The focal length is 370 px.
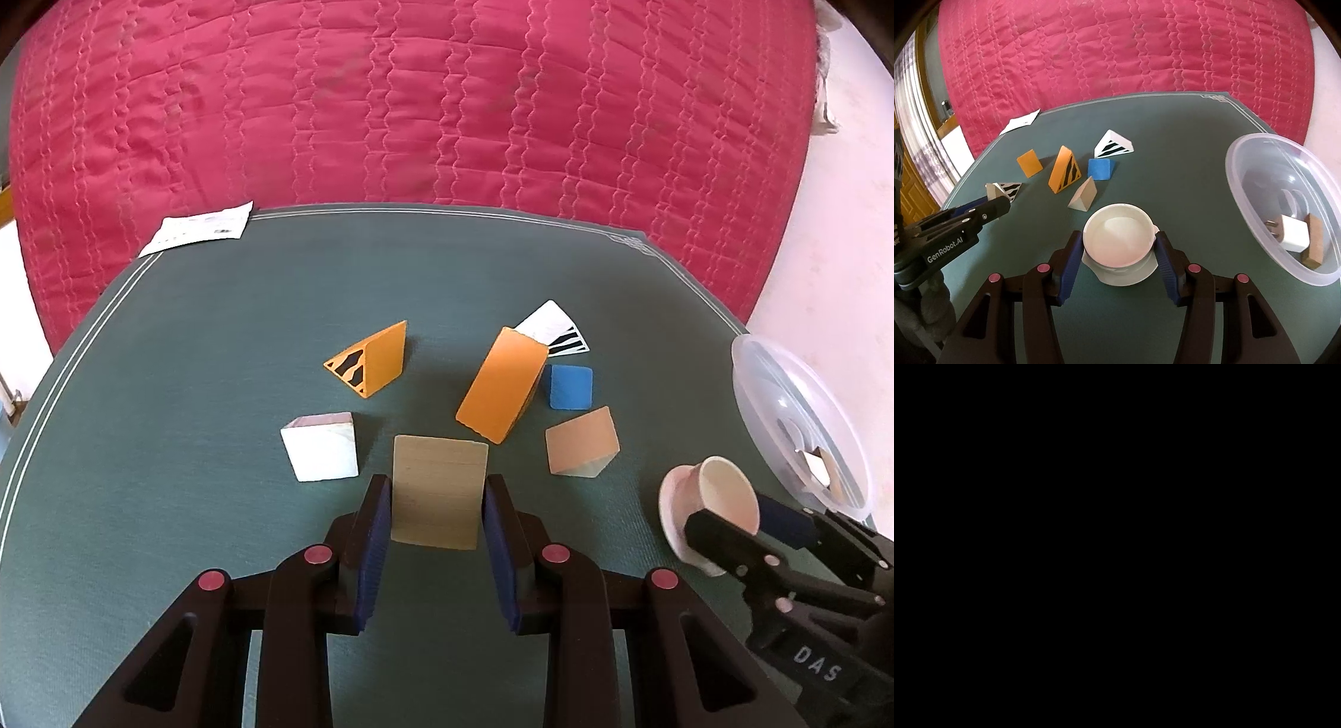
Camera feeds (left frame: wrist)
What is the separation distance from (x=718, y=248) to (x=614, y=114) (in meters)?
0.39

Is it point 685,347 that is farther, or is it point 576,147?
point 576,147

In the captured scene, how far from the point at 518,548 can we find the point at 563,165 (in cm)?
56.2

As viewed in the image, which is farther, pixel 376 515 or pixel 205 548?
pixel 205 548

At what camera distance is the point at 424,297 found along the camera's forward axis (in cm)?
29.5

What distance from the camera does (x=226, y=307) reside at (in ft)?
0.85

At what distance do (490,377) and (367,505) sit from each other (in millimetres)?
118

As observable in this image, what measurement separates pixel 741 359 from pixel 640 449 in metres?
0.15

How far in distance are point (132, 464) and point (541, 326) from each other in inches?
10.92

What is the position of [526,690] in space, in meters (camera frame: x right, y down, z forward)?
(0.032, 0.125, 0.097)

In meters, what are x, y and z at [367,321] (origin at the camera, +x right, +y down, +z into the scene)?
(-0.058, -0.032, 0.261)

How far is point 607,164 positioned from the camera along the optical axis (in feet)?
1.60

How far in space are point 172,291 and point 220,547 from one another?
265 millimetres

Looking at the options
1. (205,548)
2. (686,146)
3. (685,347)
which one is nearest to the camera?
(205,548)

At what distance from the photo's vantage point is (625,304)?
0.34 meters

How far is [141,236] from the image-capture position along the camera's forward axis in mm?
398

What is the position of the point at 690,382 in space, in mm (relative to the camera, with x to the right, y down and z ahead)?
(205, 12, 261)

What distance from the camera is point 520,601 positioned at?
64 millimetres

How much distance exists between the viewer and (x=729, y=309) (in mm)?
707

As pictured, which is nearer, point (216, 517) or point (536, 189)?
point (216, 517)

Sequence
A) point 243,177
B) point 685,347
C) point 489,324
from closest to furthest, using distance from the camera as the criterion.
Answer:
1. point 489,324
2. point 685,347
3. point 243,177

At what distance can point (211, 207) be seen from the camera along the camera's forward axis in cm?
41.6

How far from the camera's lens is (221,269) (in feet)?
1.00
